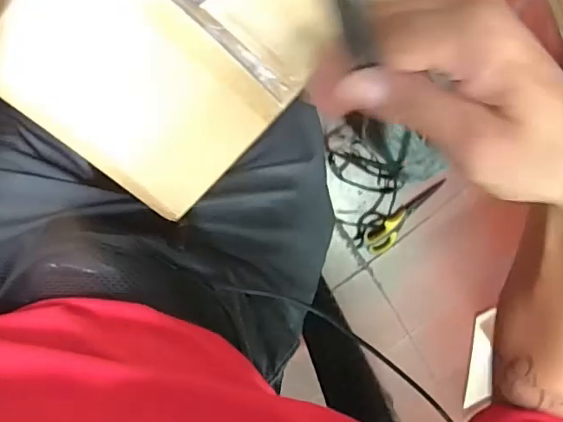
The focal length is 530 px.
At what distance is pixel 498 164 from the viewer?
19.3 centimetres

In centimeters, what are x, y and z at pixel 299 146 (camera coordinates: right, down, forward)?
(2.0, -6.6, 55.6)

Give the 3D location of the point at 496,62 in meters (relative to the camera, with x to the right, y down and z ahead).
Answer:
(0.082, -0.053, 0.178)

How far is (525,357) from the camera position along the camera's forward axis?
29.6cm

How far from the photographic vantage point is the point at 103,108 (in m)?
0.408

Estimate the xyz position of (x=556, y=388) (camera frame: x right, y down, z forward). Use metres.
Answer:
(0.179, 0.099, 0.285)

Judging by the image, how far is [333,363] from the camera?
61.0 cm

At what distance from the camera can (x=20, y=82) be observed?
1.260ft

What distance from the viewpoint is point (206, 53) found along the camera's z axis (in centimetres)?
41.0

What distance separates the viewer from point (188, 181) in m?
0.443

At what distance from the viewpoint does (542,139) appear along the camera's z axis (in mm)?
186

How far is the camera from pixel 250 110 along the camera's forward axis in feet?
1.412
